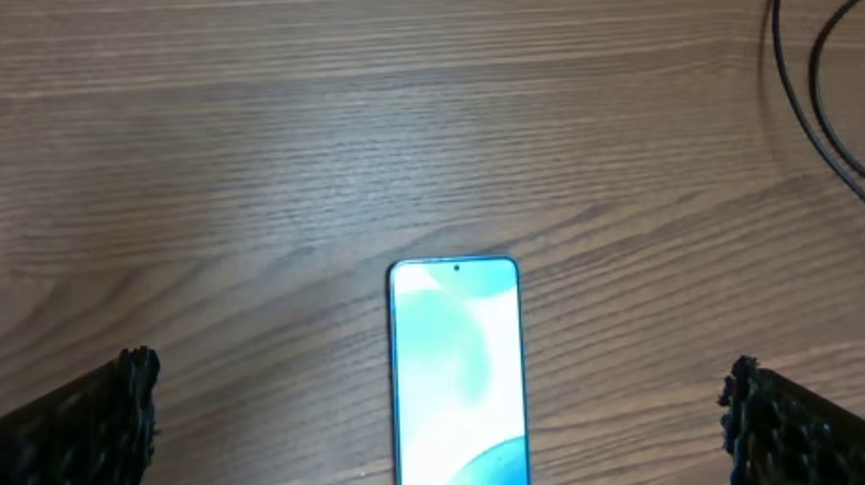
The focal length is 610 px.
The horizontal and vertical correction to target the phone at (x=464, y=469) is 1.0 centimeters to the right and 21.3 centimeters down.
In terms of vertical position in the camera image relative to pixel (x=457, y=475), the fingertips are further up.
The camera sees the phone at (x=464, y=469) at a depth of 32.7 centimeters.
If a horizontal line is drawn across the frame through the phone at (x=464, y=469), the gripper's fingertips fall above it.
